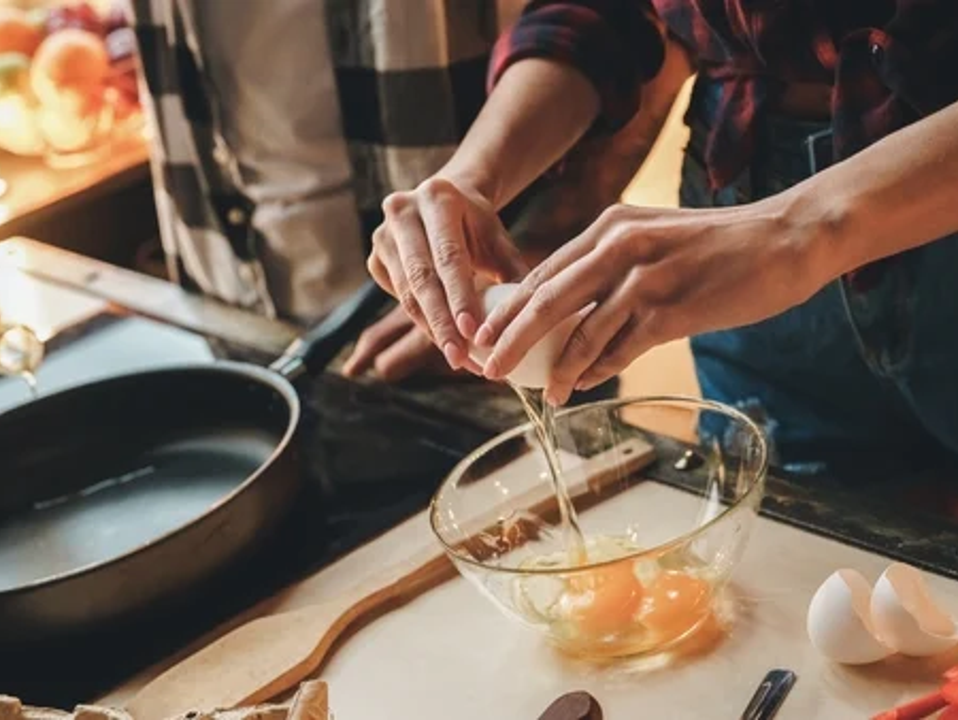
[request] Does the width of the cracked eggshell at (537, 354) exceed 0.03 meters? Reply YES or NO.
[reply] YES
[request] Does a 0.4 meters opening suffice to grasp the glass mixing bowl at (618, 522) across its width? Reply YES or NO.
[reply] YES
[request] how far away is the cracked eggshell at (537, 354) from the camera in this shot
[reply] About 1.10 meters
